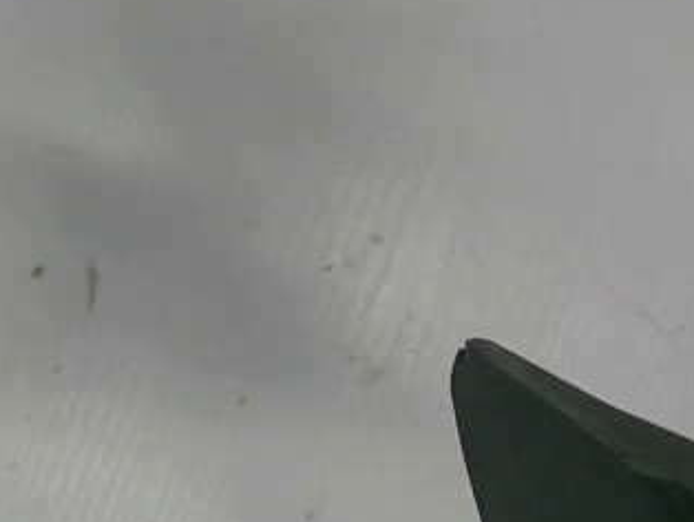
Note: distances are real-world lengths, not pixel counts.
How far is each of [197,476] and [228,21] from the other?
5.40 inches

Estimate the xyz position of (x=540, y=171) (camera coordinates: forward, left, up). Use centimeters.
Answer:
(26.7, -5.6, 2.7)

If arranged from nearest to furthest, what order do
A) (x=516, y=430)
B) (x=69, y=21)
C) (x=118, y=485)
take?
1. (x=516, y=430)
2. (x=69, y=21)
3. (x=118, y=485)

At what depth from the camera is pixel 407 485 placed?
27.3 centimetres

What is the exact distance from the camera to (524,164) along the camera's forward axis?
26.6 centimetres

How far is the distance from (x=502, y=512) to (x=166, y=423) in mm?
149

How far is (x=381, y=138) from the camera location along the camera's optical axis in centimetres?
25.7

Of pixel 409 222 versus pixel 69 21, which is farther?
pixel 409 222

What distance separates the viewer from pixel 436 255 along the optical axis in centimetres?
26.5

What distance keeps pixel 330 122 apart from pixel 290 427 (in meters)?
0.093

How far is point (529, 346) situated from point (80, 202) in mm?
142

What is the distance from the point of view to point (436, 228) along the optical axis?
0.264 metres

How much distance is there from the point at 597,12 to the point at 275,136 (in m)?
0.101

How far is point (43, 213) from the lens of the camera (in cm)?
24.3

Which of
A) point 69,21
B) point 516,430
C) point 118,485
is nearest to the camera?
point 516,430

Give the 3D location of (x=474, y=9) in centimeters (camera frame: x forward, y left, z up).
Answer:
(25.7, -3.6, 7.3)

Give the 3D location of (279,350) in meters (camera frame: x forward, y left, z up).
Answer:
(0.261, 0.021, -0.027)

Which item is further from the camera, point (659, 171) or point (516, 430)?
point (659, 171)

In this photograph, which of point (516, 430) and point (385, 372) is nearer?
point (516, 430)

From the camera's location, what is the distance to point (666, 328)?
280mm

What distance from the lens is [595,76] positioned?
26.6 centimetres

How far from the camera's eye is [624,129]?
0.269m

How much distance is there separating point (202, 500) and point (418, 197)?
11.4cm
